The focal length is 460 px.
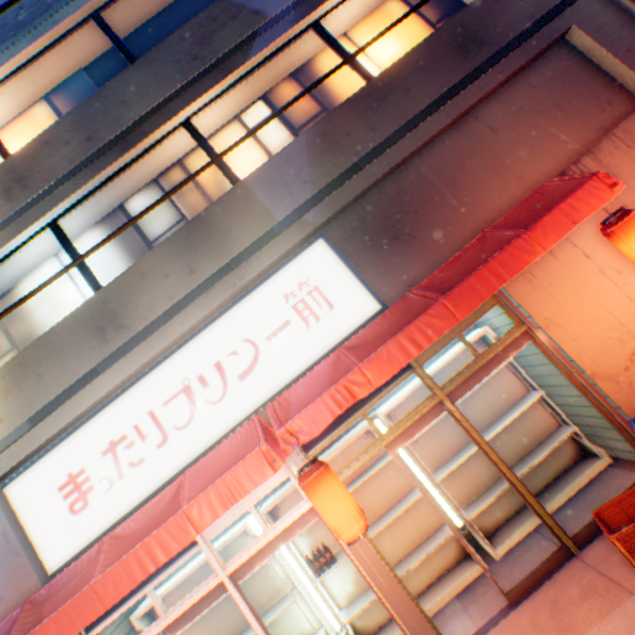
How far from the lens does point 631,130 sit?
281 inches

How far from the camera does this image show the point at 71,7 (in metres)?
7.66

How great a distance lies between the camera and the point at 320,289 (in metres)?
7.07

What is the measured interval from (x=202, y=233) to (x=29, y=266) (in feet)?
11.6

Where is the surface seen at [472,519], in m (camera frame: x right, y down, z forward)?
(2.46, 3.24, 8.16)

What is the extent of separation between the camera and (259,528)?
8.02m

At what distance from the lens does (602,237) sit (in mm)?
6901

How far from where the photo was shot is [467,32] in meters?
7.43

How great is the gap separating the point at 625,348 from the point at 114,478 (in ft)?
23.9

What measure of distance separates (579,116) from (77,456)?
924 centimetres

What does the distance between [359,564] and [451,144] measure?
6.24 meters

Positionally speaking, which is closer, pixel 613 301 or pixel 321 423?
pixel 321 423

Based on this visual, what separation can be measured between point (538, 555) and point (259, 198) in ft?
20.9

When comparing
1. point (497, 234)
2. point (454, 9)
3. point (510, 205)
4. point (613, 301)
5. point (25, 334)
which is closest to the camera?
point (497, 234)

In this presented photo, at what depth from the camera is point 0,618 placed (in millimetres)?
6208

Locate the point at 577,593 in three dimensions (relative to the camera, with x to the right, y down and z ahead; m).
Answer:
(2.87, 3.06, 5.83)

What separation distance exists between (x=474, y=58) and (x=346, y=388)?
564 centimetres

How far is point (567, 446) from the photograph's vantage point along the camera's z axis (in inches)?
327

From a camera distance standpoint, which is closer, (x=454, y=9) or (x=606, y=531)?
(x=606, y=531)

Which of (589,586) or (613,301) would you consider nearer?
(589,586)

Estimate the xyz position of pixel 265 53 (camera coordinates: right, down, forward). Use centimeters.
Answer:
(-90, -451, 752)

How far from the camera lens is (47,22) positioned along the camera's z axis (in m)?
7.62

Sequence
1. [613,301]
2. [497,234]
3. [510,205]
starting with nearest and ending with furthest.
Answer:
[497,234]
[613,301]
[510,205]
